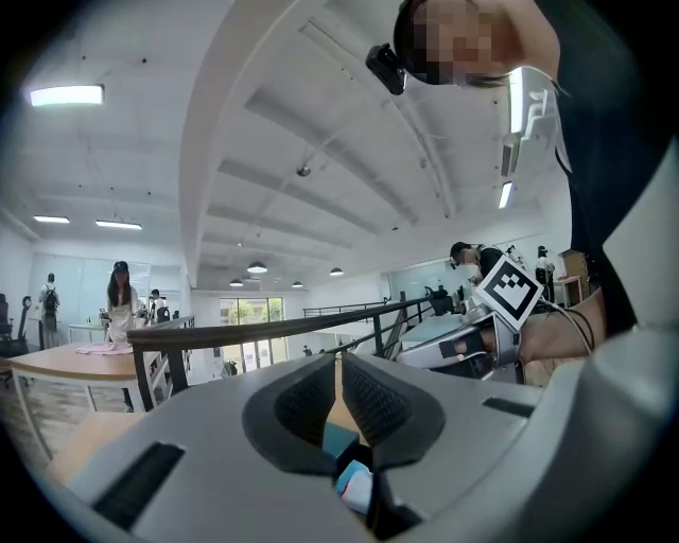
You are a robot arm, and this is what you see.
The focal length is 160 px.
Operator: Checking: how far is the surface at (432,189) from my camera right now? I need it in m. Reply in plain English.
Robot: From the lens, the surface at (432,189) is about 3.309 meters away.
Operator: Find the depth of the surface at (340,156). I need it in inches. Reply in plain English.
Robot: The surface at (340,156) is at a depth of 103.0 inches.
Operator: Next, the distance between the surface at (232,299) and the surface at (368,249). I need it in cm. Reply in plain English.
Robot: The surface at (368,249) lies at a distance from the surface at (232,299) of about 665.1 centimeters.
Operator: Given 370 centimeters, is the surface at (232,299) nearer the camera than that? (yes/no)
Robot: no
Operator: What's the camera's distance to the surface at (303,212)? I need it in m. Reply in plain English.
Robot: In camera coordinates, the surface at (303,212) has a depth of 4.524 meters.
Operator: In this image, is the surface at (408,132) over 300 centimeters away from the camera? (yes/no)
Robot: no
